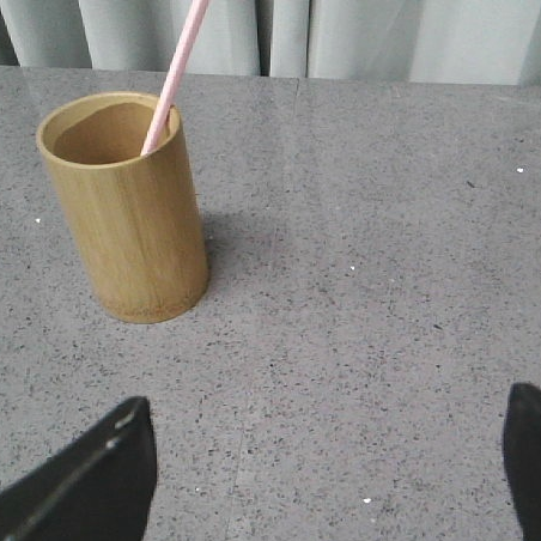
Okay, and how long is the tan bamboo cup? ~147 millimeters
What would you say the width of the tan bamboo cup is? ~75 millimeters
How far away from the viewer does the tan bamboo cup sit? ~329 millimeters
